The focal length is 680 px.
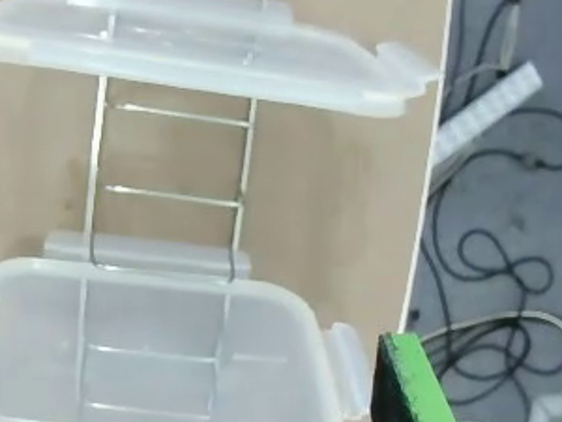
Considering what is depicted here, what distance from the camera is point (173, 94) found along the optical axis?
39.7 centimetres

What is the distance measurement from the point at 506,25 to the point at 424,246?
51.2 cm

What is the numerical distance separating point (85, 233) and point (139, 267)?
3.9 centimetres

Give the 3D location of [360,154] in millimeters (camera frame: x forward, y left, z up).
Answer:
(427, -50, 35)

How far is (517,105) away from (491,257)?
1.119 ft

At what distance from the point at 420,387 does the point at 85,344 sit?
23.6 cm

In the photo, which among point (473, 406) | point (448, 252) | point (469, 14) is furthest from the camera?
point (473, 406)

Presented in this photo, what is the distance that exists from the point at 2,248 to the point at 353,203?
0.221 m

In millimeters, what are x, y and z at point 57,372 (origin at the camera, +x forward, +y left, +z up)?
(297, 102, -75)

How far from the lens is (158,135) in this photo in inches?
15.78

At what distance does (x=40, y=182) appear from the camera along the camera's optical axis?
393 mm

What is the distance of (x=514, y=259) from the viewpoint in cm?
151.0

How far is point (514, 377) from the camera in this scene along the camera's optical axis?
157.6 centimetres

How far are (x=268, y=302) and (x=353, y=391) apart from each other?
0.267ft

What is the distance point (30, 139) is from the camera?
0.386m

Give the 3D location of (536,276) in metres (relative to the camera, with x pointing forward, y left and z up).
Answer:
(1.532, -0.605, -0.152)

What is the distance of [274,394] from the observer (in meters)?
0.323

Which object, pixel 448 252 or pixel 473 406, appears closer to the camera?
pixel 448 252

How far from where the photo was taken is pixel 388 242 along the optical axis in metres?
0.442

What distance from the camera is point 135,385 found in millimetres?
307

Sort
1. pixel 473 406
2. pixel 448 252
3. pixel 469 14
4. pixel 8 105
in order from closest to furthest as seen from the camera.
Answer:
1. pixel 8 105
2. pixel 469 14
3. pixel 448 252
4. pixel 473 406

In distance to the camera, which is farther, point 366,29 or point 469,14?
point 469,14

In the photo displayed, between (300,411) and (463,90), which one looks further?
(463,90)
